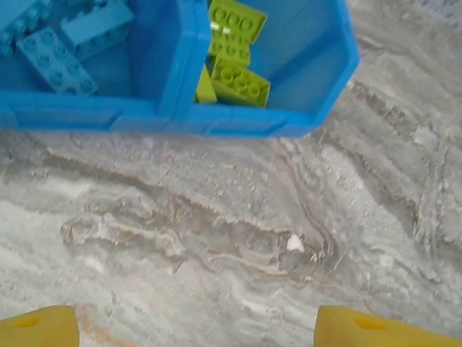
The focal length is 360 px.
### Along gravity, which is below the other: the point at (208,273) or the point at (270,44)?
the point at (208,273)

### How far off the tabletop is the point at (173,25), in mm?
103 millimetres

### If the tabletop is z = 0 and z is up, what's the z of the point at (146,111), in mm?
56 millimetres

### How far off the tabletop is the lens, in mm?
297 millimetres

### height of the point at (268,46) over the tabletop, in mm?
20 millimetres

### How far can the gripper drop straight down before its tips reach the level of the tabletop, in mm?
208 millimetres

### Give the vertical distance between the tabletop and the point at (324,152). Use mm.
0 millimetres

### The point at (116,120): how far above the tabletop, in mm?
47 millimetres

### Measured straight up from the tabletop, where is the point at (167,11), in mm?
95 millimetres

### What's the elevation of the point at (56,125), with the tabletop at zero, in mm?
31 millimetres

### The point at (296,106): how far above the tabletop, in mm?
43 millimetres

